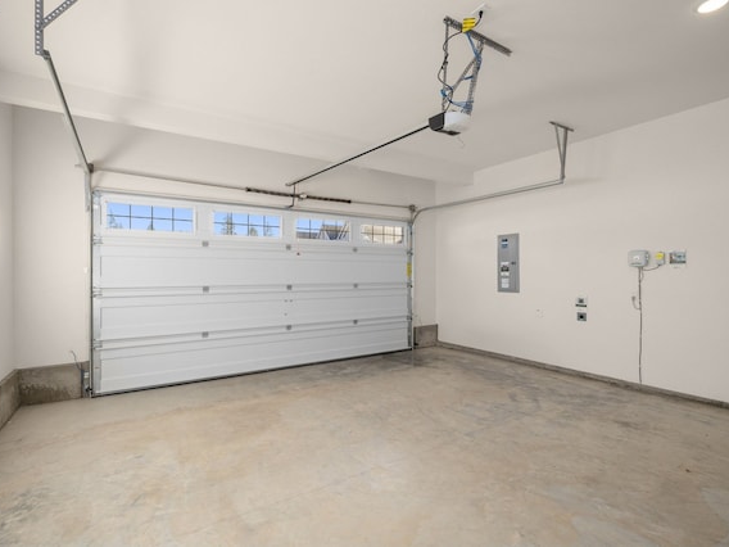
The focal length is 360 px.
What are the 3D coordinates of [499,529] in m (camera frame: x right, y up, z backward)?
(0.72, -1.37, -1.97)

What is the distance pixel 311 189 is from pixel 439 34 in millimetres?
3214

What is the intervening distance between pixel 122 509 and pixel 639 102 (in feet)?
18.3

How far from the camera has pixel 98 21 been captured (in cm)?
241

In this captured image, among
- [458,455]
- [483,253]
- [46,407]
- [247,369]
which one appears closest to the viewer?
[458,455]

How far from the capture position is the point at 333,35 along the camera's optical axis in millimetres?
2631

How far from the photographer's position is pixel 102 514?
2.02m

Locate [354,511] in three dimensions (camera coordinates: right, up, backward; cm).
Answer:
(-6, -138, -210)

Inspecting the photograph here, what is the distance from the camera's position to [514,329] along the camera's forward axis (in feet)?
18.9

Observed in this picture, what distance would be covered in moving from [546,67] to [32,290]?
5.44 meters

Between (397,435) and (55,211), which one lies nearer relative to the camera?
(397,435)

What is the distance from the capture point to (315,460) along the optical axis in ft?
8.75

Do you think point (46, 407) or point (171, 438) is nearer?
point (171, 438)

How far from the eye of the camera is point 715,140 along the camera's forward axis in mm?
3883

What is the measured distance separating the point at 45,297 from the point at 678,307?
6.88m

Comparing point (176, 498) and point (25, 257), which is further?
point (25, 257)

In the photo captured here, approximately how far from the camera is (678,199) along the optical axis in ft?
13.6

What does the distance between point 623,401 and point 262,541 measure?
13.0 ft

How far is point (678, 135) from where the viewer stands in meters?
4.12

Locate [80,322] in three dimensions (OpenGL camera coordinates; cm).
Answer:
(-319, -55, -392)

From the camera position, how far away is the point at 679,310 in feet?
13.5

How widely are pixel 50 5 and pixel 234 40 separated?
1.14 m

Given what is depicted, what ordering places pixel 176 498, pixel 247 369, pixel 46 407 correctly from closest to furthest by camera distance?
pixel 176 498, pixel 46 407, pixel 247 369
